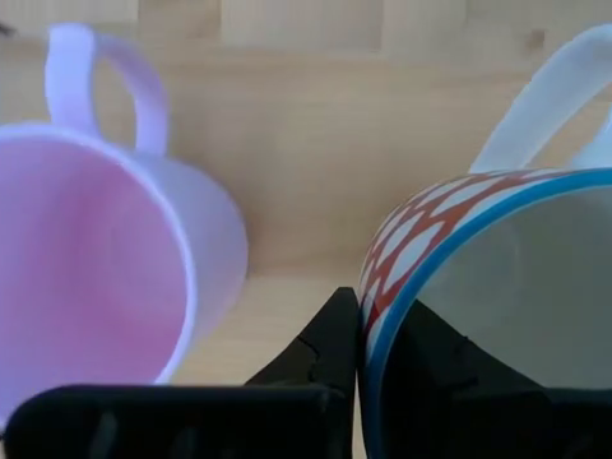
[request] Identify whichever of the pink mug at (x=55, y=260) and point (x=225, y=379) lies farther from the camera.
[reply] point (x=225, y=379)
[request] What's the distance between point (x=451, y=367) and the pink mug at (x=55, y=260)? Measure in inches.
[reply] 6.2
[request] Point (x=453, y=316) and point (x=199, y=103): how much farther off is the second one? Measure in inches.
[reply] 2.4
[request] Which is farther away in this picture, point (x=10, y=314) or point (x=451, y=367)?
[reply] point (x=10, y=314)
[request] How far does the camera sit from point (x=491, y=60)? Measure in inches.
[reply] 7.5
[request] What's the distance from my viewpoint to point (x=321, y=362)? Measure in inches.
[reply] 2.5
